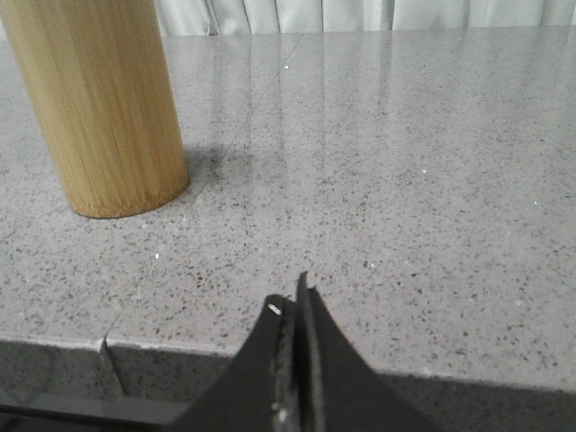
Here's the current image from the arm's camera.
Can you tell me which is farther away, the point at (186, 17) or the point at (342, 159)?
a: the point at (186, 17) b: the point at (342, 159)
a: the point at (186, 17)
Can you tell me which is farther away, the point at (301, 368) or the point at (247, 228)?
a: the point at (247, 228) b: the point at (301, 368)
a: the point at (247, 228)
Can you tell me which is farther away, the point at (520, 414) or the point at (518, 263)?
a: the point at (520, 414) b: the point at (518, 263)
b: the point at (518, 263)
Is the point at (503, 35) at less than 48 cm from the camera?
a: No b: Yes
a: No
